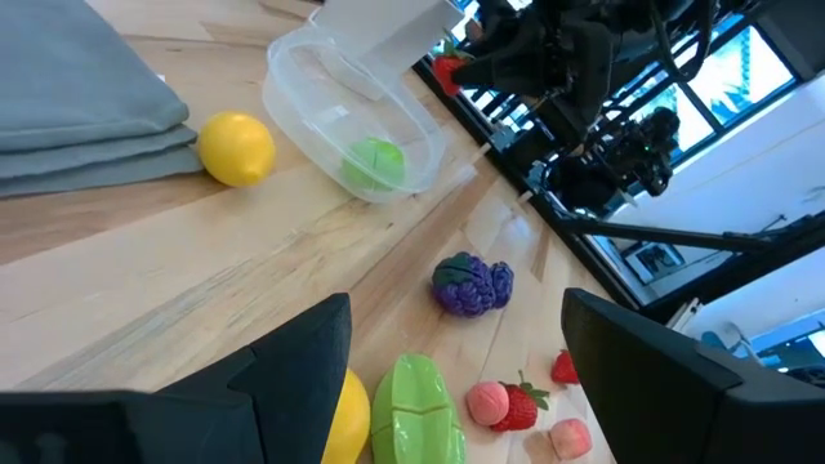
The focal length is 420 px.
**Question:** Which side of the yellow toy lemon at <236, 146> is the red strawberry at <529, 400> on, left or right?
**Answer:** right

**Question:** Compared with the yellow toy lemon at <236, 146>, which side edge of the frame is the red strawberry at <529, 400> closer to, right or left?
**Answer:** right

